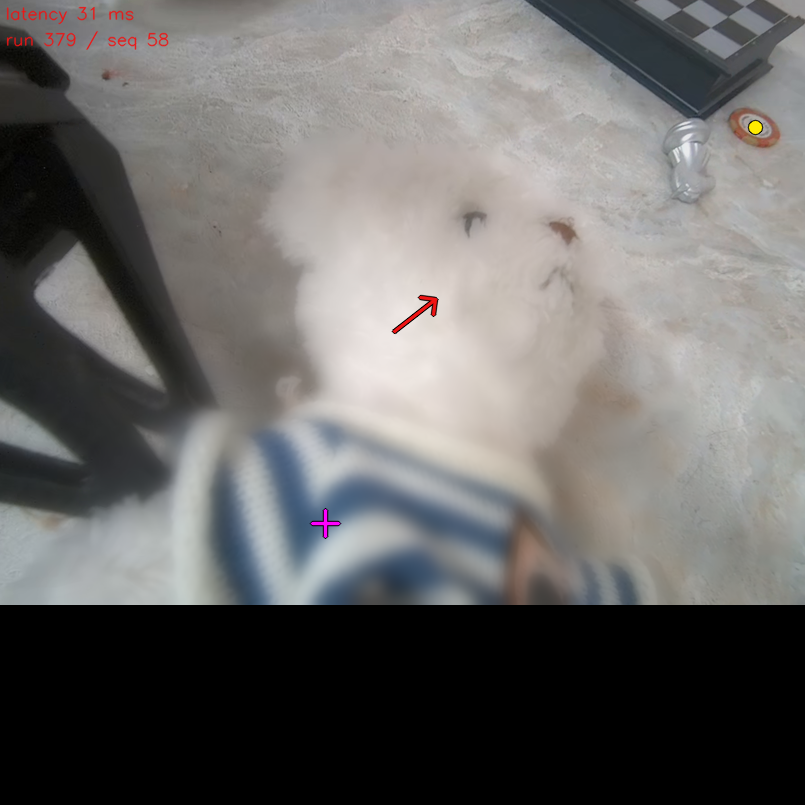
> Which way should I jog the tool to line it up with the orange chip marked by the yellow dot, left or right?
Right
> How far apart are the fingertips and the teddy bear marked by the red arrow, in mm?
80mm
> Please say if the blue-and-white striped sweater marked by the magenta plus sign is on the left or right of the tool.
Left
